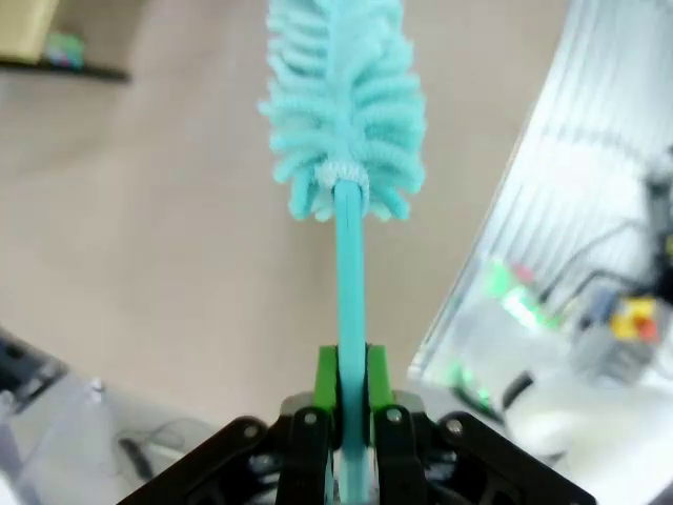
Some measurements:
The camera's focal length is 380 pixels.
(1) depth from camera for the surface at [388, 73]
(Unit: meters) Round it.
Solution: 0.14 m
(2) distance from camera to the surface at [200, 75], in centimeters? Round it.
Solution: 32 cm
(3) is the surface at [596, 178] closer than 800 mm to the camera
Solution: yes
